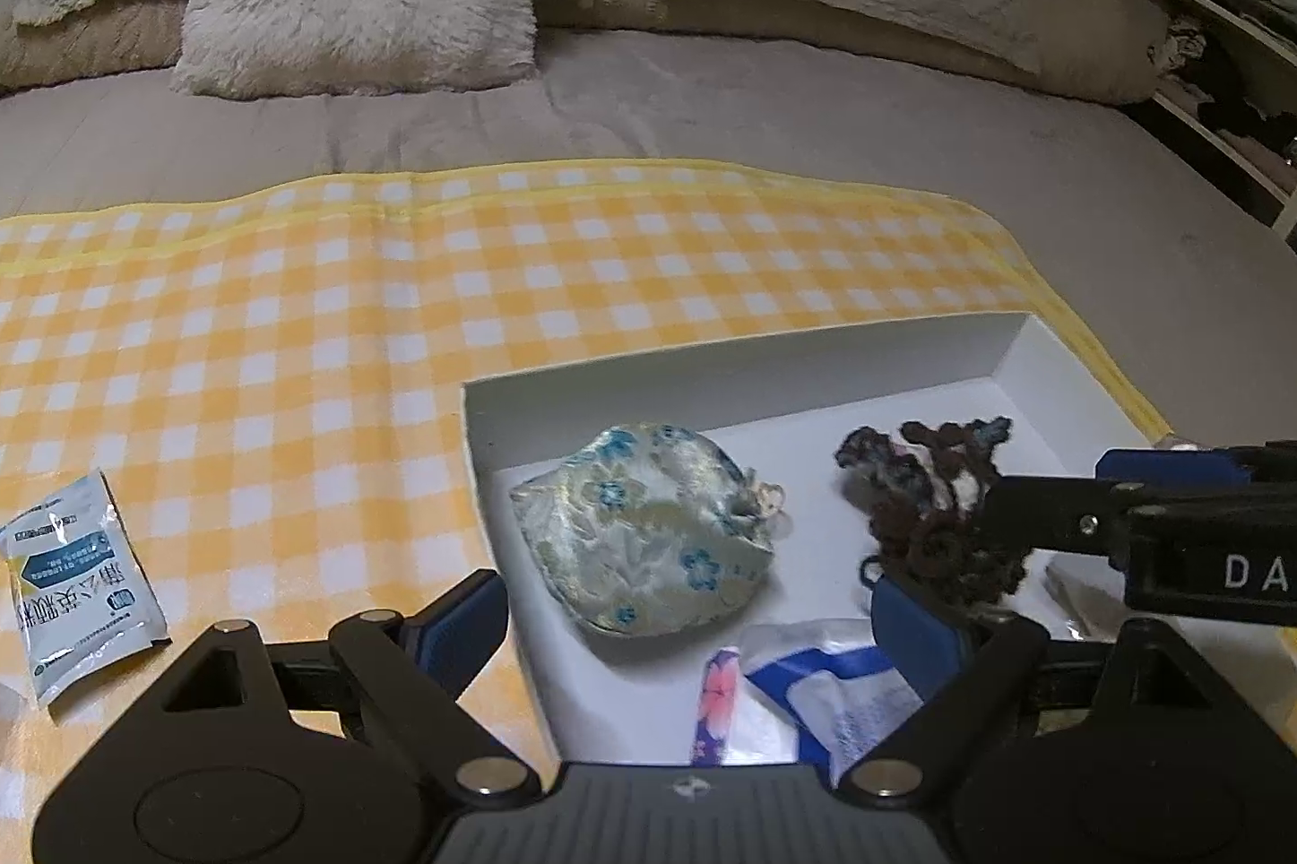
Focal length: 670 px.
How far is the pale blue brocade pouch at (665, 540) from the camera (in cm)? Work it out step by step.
Actual size ~ 7.1 cm
Edge pixels: (607, 430), (708, 620)
Size in pixels = sqrt((708 - 607)**2 + (620 - 430)**2) = 215 px
Distance = focal length * actual size / size in pixels = 670 * 7.1 / 215 = 22.1 cm
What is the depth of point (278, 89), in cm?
45.1
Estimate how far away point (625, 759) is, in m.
0.197
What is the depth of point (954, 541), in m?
0.228
